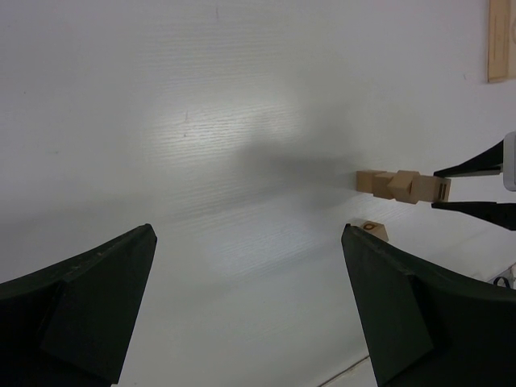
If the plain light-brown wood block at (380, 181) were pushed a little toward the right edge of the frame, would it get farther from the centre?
Yes.
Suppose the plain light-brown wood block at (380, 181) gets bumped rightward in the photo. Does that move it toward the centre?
No.
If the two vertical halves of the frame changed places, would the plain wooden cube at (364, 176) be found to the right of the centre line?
No.
